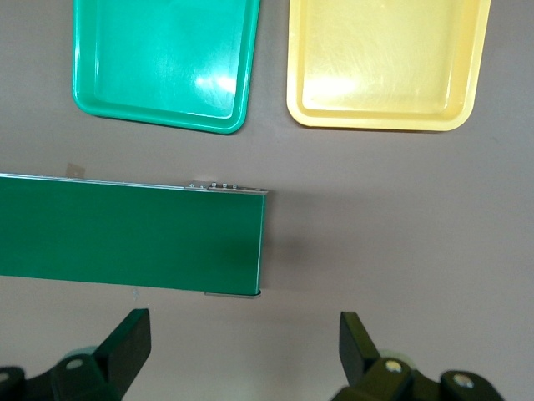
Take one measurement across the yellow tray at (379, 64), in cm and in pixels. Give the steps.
Real span ≈ 26.4 cm
Opposite edges: (288, 65), (479, 65)
Span in pixels = 479 − 288 = 191 px
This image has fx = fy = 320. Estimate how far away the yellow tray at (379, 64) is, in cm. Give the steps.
Depth = focal length × real span ÷ span in pixels = 320 × 26.4 ÷ 191 = 44.2 cm
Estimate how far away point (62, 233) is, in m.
0.458
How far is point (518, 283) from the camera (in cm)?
53.2
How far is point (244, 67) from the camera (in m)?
0.460
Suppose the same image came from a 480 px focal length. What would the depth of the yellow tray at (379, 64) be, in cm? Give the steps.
Depth = focal length × real span ÷ span in pixels = 480 × 26.4 ÷ 191 = 66.3 cm
